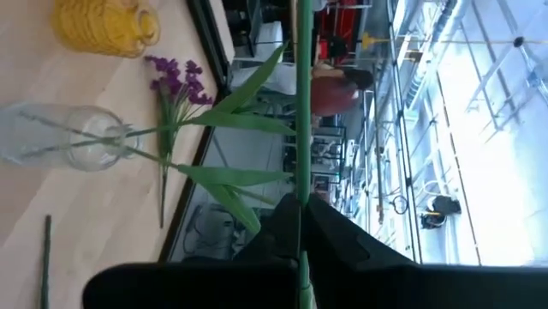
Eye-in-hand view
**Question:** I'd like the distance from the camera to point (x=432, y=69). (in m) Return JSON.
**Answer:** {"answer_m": 4.55}

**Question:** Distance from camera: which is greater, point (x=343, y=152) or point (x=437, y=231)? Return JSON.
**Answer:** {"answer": "point (x=343, y=152)"}

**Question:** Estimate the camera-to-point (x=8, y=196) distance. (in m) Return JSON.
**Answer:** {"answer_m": 0.28}

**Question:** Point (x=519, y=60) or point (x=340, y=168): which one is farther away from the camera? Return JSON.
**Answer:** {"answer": "point (x=340, y=168)"}

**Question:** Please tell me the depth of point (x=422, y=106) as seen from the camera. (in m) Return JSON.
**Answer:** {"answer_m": 4.78}

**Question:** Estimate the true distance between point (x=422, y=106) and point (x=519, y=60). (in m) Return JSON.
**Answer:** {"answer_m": 1.78}

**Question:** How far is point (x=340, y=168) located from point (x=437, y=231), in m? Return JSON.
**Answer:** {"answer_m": 1.79}

